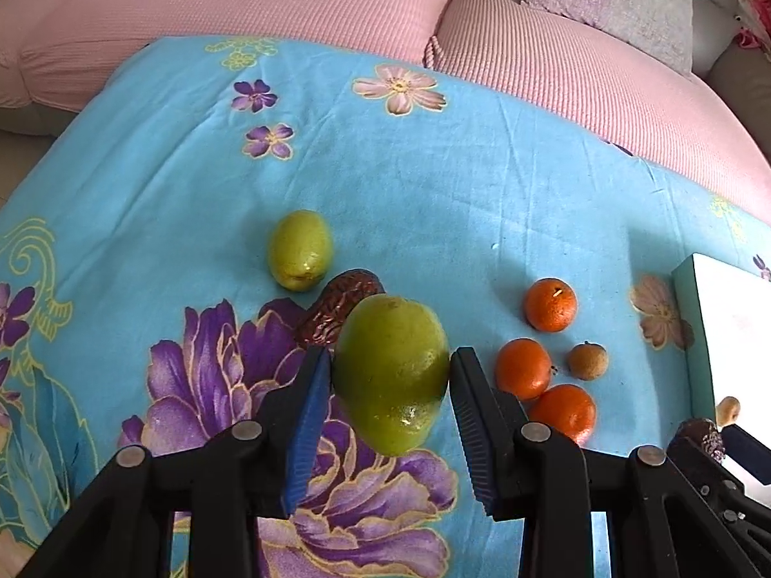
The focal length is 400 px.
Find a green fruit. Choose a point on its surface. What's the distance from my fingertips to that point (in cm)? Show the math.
Where the fingertips would meet: at (385, 355), depth: about 13.1 cm
Green fruit: at (391, 360), depth: about 11.1 cm
Forward = object depth - fingertip depth = 11.1 - 13.1 = -2.0 cm
Right of the fingertips: about 0.2 cm
Down from the fingertips: about -0.4 cm
Straight-line distance = sqrt(forward^2 + right^2 + down^2) = sqrt((-2.0)^2 + 0.2^2 + (-0.4)^2) = 2.0 cm
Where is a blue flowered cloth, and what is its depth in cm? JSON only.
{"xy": [119, 308], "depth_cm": 19.3}
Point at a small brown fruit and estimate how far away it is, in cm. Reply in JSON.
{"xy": [588, 360], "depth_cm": 21.4}
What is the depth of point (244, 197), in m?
0.257
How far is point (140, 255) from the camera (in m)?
0.215
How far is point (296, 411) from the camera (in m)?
0.082
